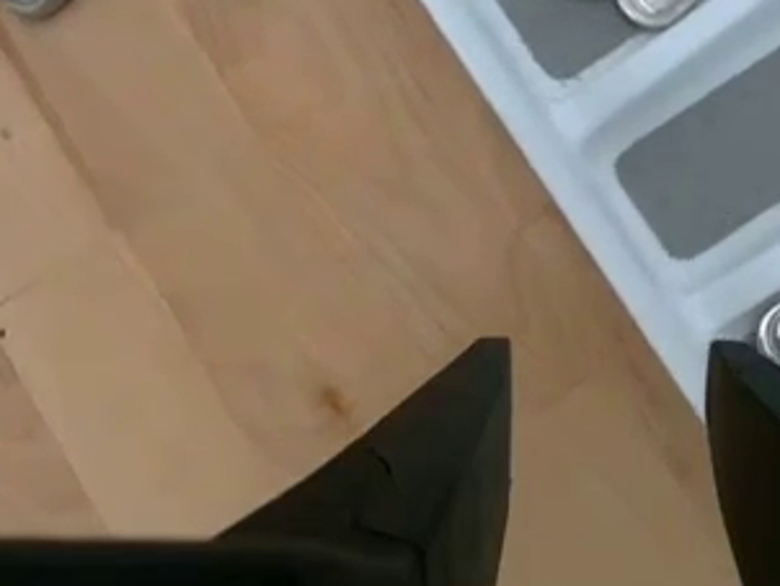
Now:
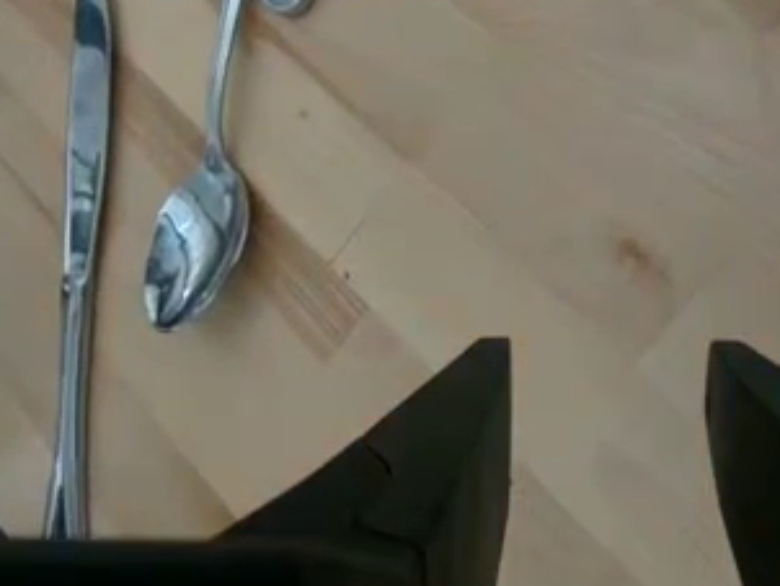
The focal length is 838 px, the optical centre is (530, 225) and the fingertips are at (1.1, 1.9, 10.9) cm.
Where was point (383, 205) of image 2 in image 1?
[71, 268]
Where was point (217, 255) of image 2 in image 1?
out of view
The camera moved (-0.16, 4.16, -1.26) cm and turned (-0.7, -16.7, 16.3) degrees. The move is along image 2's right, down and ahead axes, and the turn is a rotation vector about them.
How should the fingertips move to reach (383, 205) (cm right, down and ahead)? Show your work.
Same point in image 1: (71, 268)
Lens distortion: small
With the camera's turn undone = (71, 268) rotated by (0.7, 16.7, -16.3) degrees = (374, 336)
Parallax in y = 336 - 205 = 131 px
Pixels from centre = 336 - 225 = 111 px
Depth = (focal length * move down - pixels from centre * move ahead) / parallax = (838 * 4.16 - 111 * (-1.26)) / 131 = (3486.08 - (-139.86)) / 131 = 3625.94 / 131 = 27.7 cm
Right of the camera = (x - centre x) * depth / focal length = (383 - 530) * 27.7 / 838 = -4.9 cm
Down from the camera = (y - centre y) * depth / focal length = (205 - 225) * 27.7 / 838 = -0.7 cm
From the fingertips = (right, down, depth) - fingertips = (-4.9, -0.7, 27.7) - (1.1, 1.9, 10.9) = (-6.0, -2.6, 16.8) cm
Would closing now pinch that exact spot? no
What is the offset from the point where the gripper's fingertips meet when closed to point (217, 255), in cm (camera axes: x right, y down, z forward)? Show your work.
Same point in image 1: out of view, so can't triangulate
Estimated depth: about 28.1 cm
Right of the camera = (x - centre x) * depth / focal length = (217 - 530) * 28.1 / 838 = -10.5 cm
Down from the camera = (y - centre y) * depth / focal length = (255 - 225) * 28.1 / 838 = 1.0 cm
From the fingertips = (right, down, depth) - fingertips = (-10.5, 1.0, 28.1) - (1.1, 1.9, 10.9) = (-11.6, -0.9, 17.2) cm
Would closing now pinch that exact spot? no
